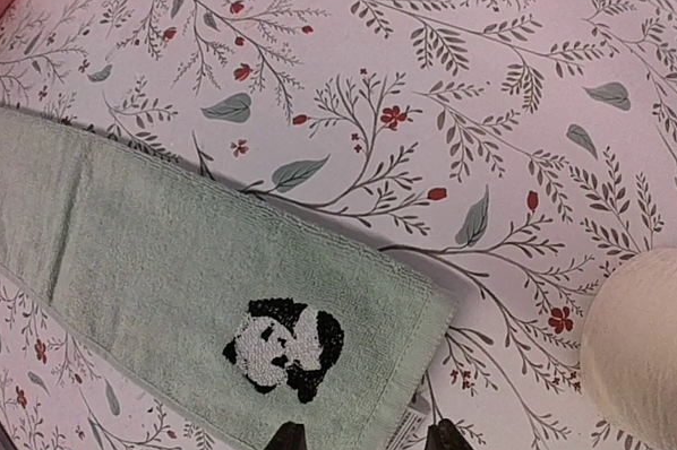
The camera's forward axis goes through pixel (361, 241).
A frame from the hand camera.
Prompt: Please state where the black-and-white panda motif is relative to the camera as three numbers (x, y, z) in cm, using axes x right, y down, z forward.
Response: (-3.9, 5.3, 19.6)

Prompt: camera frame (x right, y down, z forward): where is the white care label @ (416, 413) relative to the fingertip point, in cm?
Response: (2.7, 3.6, 9.0)

